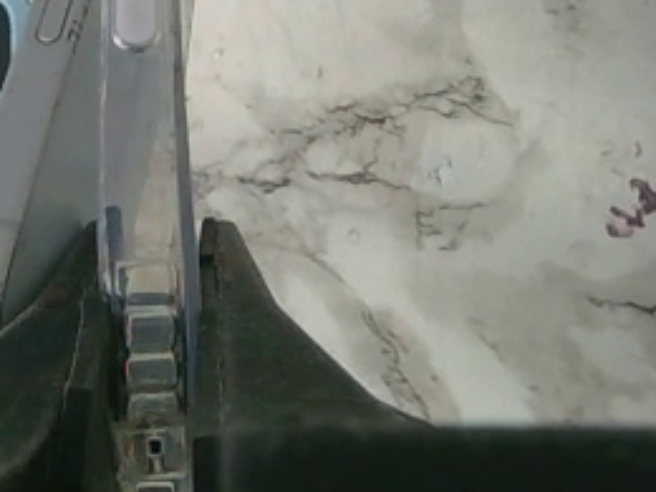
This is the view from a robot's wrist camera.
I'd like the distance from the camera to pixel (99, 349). 9.6cm.
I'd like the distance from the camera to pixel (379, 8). 30.8cm.
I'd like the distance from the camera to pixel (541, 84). 27.4cm.
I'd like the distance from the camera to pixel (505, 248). 29.9cm.
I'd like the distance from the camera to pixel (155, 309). 10.9cm.
